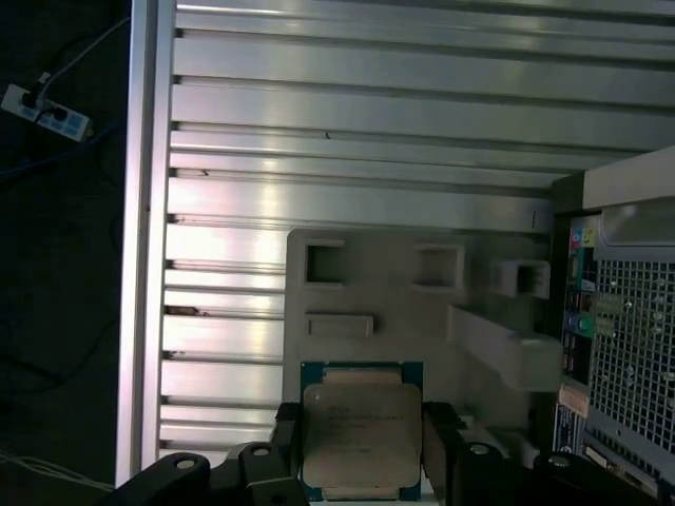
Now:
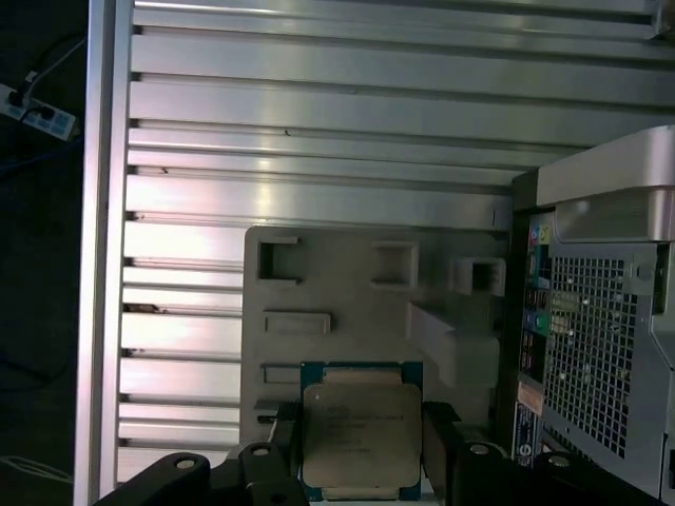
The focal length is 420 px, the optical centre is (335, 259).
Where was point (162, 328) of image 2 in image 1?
[203, 330]
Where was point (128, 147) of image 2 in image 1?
[170, 149]
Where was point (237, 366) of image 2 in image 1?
[279, 368]
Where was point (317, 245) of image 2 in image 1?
[359, 247]
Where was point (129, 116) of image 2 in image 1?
[171, 119]
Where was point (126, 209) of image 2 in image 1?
[167, 211]
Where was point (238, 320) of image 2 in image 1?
[280, 323]
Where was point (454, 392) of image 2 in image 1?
[493, 394]
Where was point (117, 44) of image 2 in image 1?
[159, 48]
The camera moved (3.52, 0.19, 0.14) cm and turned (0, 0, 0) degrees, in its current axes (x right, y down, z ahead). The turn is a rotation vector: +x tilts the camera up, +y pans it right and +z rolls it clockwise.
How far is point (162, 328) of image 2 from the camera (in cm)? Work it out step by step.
Same point in image 1: (203, 330)
Lens distortion: small
Corrected for the turn = (203, 330) rotated by (0, 0, 0) degrees = (203, 330)
Parallax in x = 203 − 162 = 41 px
Pixels from centre = 203 − 335 = -132 px
Depth = (focal length × move right − pixels from centre × move ahead) ÷ parallax = (420 × 3.52 − (-132) × 0.14) ÷ 41 = (1478.4 − (-18.48)) ÷ 41 = 1496.88 ÷ 41 = 36.5 cm
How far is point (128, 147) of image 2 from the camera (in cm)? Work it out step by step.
Same point in image 1: (170, 149)
Lens distortion: small
Corrected for the turn = (170, 149) rotated by (0, 0, 0) degrees = (170, 149)
Parallax in x = 170 − 128 = 42 px
Pixels from centre = 170 − 335 = -165 px
Depth = (focal length × move right − pixels from centre × move ahead) ÷ parallax = (420 × 3.52 − (-165) × 0.14) ÷ 42 = (1478.4 − (-23.1)) ÷ 42 = 1501.5 ÷ 42 = 35.8 cm
